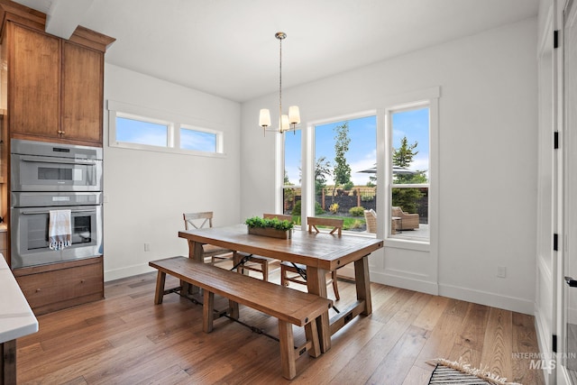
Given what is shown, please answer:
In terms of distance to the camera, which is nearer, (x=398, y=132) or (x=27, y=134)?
(x=27, y=134)

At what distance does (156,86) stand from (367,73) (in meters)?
3.10

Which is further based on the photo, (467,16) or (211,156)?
(211,156)

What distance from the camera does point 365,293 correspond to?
292cm

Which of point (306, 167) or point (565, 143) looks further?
point (306, 167)

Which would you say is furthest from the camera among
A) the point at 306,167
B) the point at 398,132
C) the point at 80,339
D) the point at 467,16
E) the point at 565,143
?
the point at 306,167

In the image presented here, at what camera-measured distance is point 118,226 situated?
4039 millimetres

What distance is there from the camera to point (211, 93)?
5.11 metres

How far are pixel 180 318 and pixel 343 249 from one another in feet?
5.62

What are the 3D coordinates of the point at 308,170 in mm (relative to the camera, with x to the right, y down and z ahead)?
(327, -349, 4715)

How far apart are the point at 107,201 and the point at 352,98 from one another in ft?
12.0

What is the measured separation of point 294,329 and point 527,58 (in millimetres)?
3466

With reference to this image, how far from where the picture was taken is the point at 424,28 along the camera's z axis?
10.1ft

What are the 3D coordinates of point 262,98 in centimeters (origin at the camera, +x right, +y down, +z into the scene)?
(-47, -170, 531)

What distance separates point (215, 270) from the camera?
2.87 meters

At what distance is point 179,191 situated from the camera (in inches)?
186

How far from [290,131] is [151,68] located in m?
2.30

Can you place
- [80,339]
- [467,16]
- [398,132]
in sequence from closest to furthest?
[80,339]
[467,16]
[398,132]

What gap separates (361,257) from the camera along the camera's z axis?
2619 millimetres

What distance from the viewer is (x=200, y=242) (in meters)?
3.36

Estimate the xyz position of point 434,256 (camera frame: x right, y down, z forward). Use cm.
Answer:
(173, 76, 347)

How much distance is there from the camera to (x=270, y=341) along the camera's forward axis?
8.02 feet

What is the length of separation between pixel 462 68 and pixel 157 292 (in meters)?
4.18
